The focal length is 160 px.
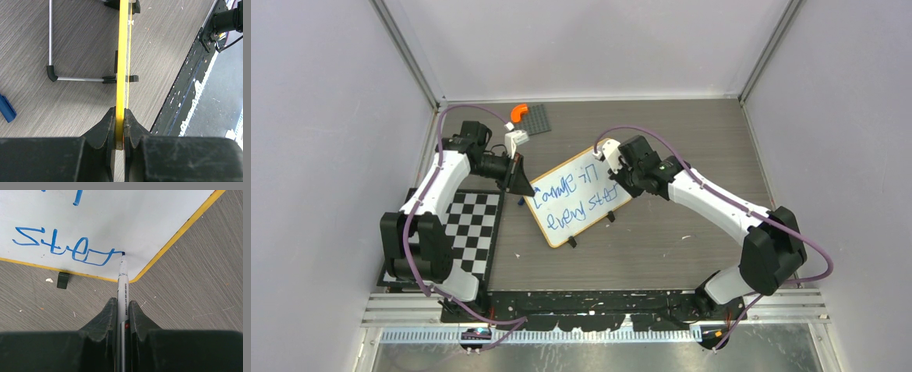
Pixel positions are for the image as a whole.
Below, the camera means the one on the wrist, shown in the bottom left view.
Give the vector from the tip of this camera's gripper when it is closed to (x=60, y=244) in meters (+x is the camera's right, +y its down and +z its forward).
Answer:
(-0.064, -0.057, 0.018)

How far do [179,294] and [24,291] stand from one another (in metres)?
0.251

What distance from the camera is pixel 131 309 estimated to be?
113 mm

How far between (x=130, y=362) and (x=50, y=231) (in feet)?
0.421

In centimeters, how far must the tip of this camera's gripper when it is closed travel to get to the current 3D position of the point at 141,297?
13.5

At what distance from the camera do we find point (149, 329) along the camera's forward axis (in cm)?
7.9

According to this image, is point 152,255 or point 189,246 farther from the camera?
point 189,246

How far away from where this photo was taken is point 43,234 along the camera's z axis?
0.156 meters

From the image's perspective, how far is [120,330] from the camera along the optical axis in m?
0.108

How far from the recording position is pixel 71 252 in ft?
0.589

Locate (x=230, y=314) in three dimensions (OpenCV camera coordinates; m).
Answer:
(0.227, 0.070, 0.331)

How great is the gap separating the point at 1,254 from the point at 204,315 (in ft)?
1.120

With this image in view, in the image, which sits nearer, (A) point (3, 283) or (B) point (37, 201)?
(B) point (37, 201)

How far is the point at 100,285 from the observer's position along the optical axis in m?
0.259

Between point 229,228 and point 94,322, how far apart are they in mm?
300

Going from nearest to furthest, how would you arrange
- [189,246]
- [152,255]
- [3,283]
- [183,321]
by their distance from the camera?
[152,255] → [3,283] → [189,246] → [183,321]

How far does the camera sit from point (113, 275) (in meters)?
0.223

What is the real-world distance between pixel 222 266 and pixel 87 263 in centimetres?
24.9

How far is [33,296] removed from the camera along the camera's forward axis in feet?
0.800

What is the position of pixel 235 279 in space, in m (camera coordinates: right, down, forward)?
(0.224, -0.003, 0.310)

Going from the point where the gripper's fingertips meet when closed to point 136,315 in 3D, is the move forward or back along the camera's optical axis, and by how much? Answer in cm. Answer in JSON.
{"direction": "back", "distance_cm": 4.7}

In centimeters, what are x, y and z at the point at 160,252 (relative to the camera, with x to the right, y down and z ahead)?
(4.1, -3.0, 17.0)

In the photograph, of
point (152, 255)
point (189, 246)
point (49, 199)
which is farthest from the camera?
point (189, 246)

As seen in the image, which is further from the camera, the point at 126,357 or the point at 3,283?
the point at 3,283

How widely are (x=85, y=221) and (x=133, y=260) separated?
0.235 ft

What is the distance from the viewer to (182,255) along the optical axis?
27.5cm

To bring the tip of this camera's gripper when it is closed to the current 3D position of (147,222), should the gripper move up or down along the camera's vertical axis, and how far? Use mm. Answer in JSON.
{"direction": "up", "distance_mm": 68}
